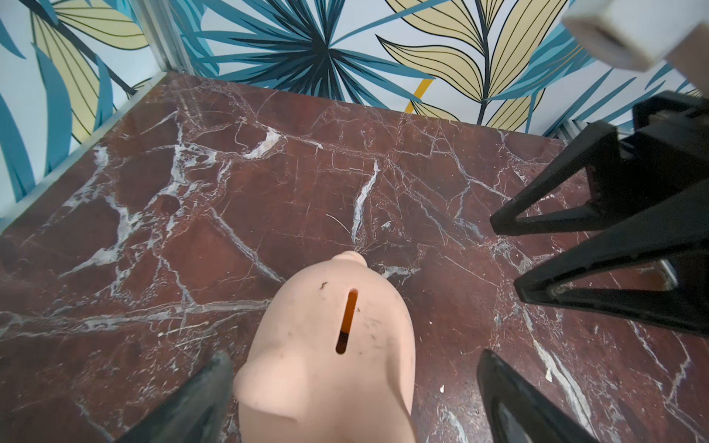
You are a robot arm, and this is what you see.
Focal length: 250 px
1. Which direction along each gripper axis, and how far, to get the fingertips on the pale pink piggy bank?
Left by 0.5 inches, then down by 0.8 inches, then forward by 0.2 inches.
